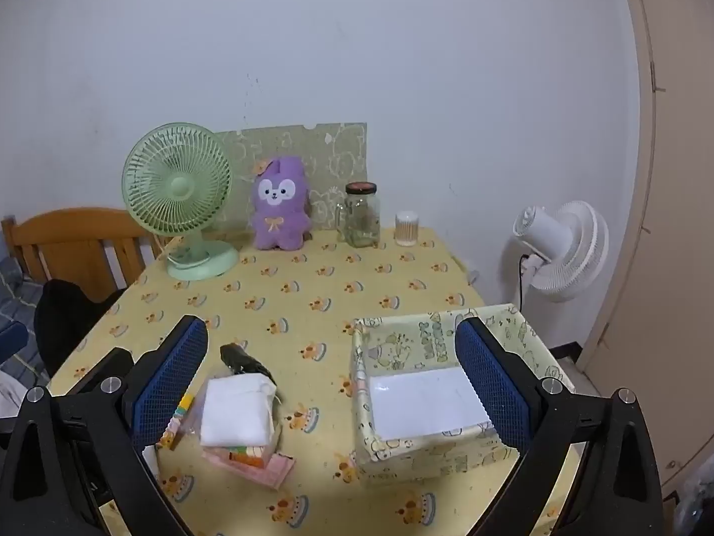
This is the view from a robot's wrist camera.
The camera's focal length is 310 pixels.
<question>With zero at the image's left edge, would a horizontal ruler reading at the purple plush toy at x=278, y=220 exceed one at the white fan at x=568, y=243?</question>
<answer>No</answer>
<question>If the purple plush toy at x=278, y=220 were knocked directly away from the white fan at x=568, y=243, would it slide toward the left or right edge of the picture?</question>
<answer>Left</answer>
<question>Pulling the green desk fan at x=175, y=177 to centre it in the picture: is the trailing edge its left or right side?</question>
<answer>Left</answer>
